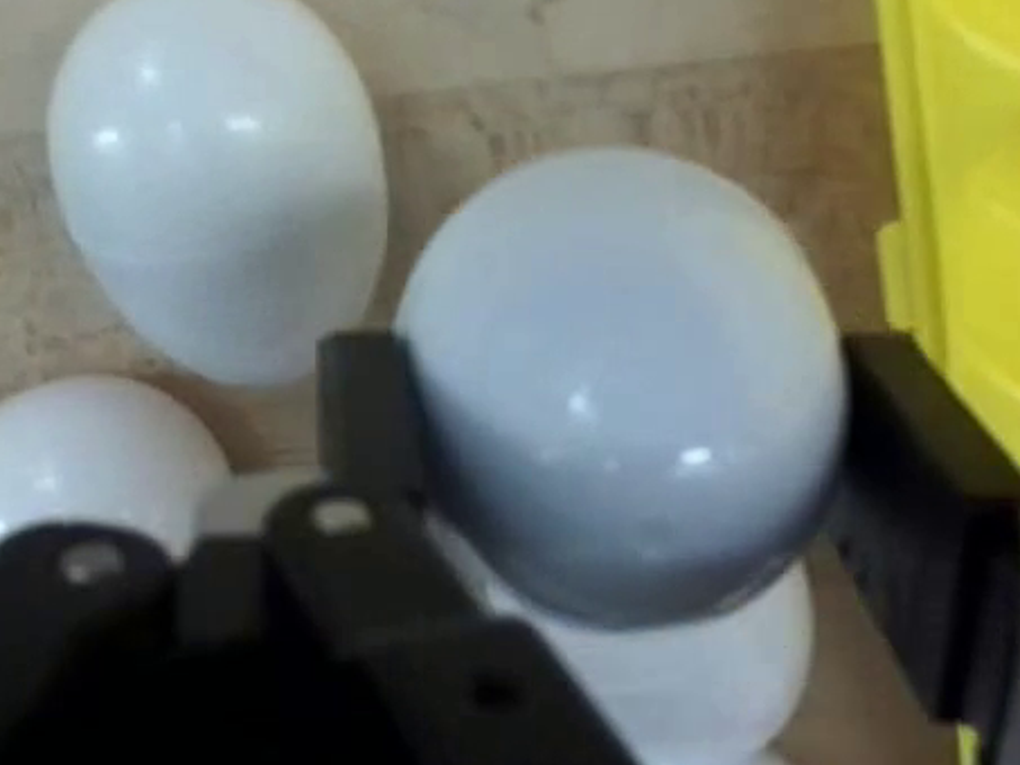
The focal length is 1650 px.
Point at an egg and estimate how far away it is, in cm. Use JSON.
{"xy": [210, 118], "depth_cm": 21.4}
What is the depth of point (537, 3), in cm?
23.5
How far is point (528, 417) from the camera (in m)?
0.145
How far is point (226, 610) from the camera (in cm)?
12.2
